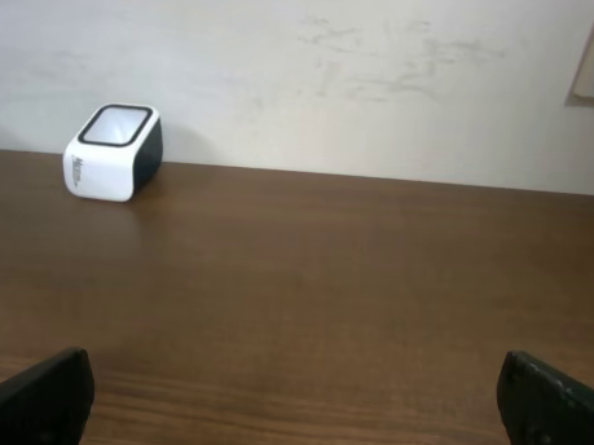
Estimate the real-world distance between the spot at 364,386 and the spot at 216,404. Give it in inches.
About 4 inches
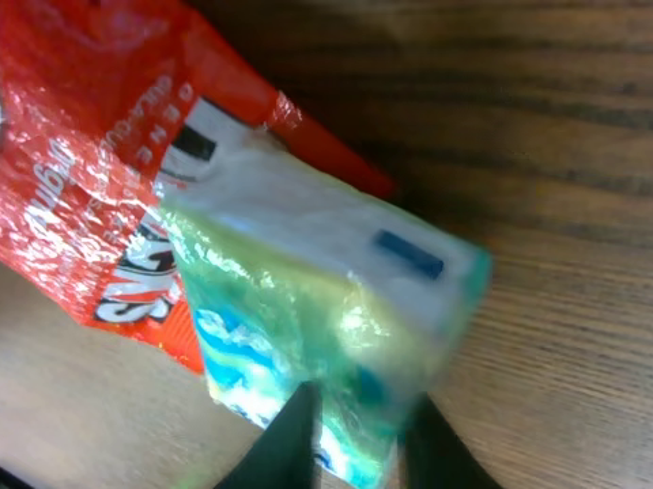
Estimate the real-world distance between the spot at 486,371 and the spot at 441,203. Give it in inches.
About 2 inches
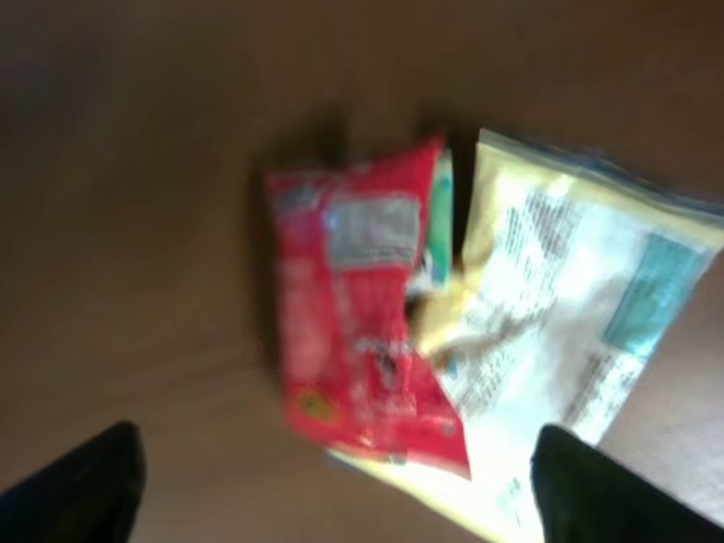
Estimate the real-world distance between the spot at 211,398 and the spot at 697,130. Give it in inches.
About 13 inches
